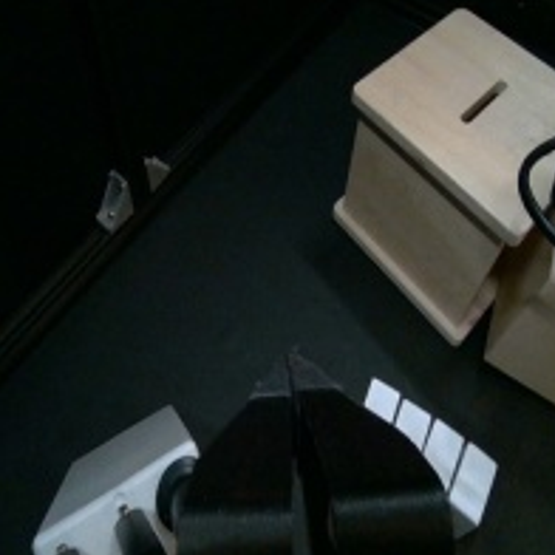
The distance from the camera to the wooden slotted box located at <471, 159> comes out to 30.9 centimetres.
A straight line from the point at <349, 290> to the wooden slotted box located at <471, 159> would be 12.4 centimetres long.
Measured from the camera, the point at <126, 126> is 35.2 centimetres away.
